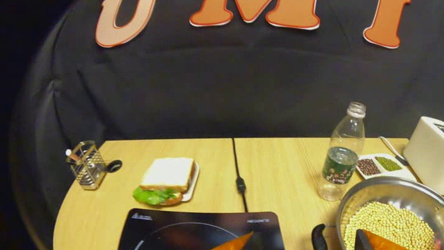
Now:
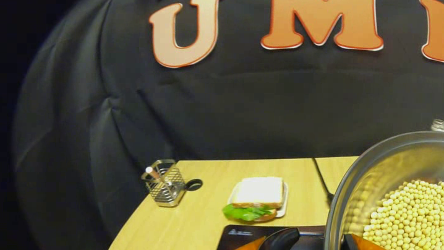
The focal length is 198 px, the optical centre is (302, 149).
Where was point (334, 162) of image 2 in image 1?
[254, 143]
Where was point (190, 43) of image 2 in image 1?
[126, 22]
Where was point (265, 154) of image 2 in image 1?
[187, 134]
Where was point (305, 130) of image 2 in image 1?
[226, 111]
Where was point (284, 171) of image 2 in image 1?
[200, 151]
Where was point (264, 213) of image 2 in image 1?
[169, 197]
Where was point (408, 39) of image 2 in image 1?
[350, 21]
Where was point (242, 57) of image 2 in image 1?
[170, 35]
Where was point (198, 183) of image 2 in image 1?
[119, 164]
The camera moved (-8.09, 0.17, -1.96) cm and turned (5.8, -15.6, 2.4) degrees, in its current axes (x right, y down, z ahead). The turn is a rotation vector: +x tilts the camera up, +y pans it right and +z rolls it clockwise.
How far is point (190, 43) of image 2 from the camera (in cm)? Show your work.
In image 1: (126, 22)
Lens distortion: too large to triangulate
Depth ≈ 42.8 cm
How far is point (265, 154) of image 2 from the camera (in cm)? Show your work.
In image 1: (187, 134)
Lens distortion: too large to triangulate
Depth ≈ 64.8 cm
